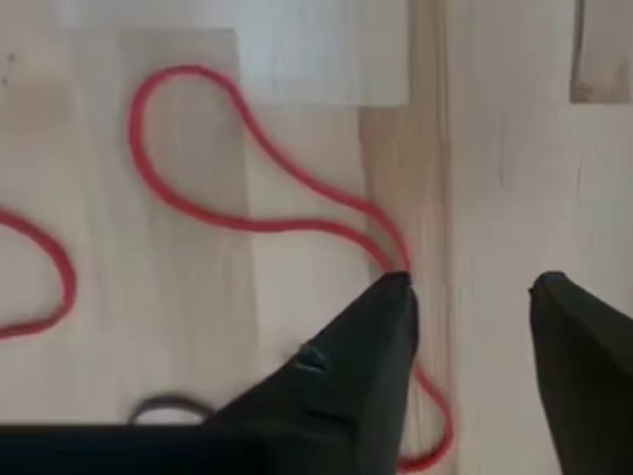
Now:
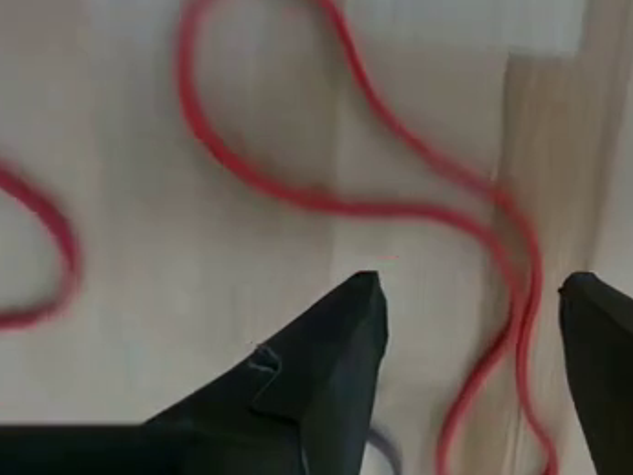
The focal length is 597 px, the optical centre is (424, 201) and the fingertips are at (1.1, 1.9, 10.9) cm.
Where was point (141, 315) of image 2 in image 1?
[120, 317]
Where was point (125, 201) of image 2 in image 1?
[103, 235]
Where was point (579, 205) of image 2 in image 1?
[430, 208]
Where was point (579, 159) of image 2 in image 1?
[424, 176]
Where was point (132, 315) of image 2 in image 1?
[114, 318]
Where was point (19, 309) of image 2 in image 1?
[36, 319]
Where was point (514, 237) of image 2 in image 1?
[387, 237]
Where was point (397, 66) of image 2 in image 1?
[282, 123]
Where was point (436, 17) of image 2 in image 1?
[304, 87]
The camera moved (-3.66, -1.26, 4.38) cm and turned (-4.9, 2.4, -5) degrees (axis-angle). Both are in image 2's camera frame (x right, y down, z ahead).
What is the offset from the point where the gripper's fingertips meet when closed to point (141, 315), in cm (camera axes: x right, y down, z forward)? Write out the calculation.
In image 1: (120, 317)
Lens distortion: small
With the camera's turn undone = (120, 317) rotated by (4.9, -2.4, 5) degrees = (85, 239)
Parallax in y = 239 − 315 = -76 px
Pixels from centre = 239 − 201 = 38 px
Depth = (focal length × move down − pixels from centre × move ahead) / parallax = (597 × (-1.26) − 38 × 4.38) / (-76) = (-752.22 − 166.44) / (-76) = -918.66 / (-76) = 12.1 cm
Right of the camera = (x − centre x) × depth / focal length = (141 − 424) × 12.1 / 597 = -5.7 cm
Down from the camera = (y − centre y) × depth / focal length = (315 − 201) × 12.1 / 597 = 2.3 cm
Offset = (right, down, depth) − fingertips = (-5.7, 2.3, 12.1) − (1.1, 1.9, 10.9) = (-6.8, 0.4, 1.2) cm
Is that point where the fingertips would close? no
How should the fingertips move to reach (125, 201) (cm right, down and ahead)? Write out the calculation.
In image 1: (103, 235)
Lens distortion: small
With the camera's turn undone = (103, 235) rotated by (4.9, -2.4, 5) degrees = (70, 154)
Parallax in x = 70 − 125 = -55 px
Pixels from centre = 70 − 424 = -354 px
Depth = (focal length × move right − pixels from centre × move ahead) / parallax = (597 × (-3.66) − (-354) × 4.38) / (-55) = (-2185.02 − (-1550.52)) / (-55) = -634.5 / (-55) = 11.5 cm
Right of the camera = (x − centre x) × depth / focal length = (125 − 424) × 11.5 / 597 = -5.8 cm
Down from the camera = (y − centre y) × depth / focal length = (201 − 201) × 11.5 / 597 = 0.0 cm
Offset = (right, down, depth) − fingertips = (-5.8, 0.0, 11.5) − (1.1, 1.9, 10.9) = (-6.9, -1.9, 0.6) cm
Is that point where the fingertips would close? no
